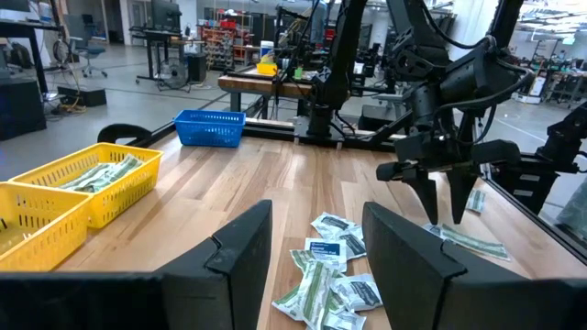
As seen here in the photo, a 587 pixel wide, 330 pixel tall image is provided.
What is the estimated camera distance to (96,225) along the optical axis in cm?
36.6

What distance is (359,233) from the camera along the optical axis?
0.41 metres

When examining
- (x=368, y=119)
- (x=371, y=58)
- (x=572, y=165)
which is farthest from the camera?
(x=371, y=58)

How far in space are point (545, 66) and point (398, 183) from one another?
14.609 ft

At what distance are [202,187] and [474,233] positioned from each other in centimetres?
43.4

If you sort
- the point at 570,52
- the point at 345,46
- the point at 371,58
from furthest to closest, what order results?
1. the point at 570,52
2. the point at 371,58
3. the point at 345,46

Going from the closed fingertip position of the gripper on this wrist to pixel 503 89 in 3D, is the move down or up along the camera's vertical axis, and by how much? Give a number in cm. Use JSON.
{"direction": "up", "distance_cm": 11.5}

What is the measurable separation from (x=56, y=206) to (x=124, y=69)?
506.3 centimetres

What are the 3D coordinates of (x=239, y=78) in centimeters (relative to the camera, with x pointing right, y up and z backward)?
(-22.9, 37.4, -123.2)

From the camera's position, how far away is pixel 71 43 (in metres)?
3.80

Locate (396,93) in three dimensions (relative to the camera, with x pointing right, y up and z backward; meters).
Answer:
(0.551, 0.406, -1.614)

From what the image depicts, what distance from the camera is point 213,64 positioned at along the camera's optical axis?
4.10m

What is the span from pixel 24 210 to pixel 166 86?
14.557 ft

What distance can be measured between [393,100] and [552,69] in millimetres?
3467

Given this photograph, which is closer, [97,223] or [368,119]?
[97,223]

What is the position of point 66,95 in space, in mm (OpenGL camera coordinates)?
(-2630, 839, -3387)

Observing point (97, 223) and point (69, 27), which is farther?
point (69, 27)

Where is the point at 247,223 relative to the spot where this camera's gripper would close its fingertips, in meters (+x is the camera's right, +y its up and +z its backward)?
(-0.024, 0.004, 0.025)

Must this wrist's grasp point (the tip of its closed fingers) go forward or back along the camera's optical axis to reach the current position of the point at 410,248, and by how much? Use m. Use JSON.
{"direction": "back", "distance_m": 0.037}

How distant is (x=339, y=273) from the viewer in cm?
33.5

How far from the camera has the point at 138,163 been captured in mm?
462

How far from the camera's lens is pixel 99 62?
444.7 cm

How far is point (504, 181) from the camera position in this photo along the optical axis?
29.09 inches

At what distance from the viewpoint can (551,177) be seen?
725 mm

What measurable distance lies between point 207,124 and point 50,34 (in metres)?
4.32

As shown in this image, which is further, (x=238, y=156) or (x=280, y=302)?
(x=238, y=156)

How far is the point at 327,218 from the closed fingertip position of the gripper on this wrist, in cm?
33.9
